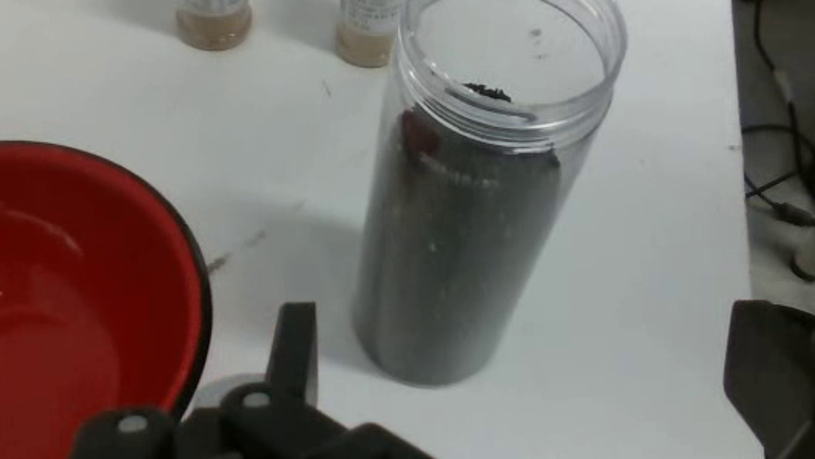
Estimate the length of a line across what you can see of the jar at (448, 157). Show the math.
Real size ≈ 5.8 cm
Edges: (380, 138), (565, 192)
Size in pixels = √((565 - 380)² + (192 - 138)²) = 193 px
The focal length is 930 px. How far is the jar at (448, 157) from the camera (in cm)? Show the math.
Depth = focal length · real size / size in pixels = 930 · 5.8 / 193 = 27.9 cm
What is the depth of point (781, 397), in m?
0.158
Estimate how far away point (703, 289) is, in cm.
41.8
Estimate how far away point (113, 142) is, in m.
0.435
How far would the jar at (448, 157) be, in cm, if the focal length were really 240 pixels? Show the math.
Depth = focal length · real size / size in pixels = 240 · 5.8 / 193 = 7.2 cm
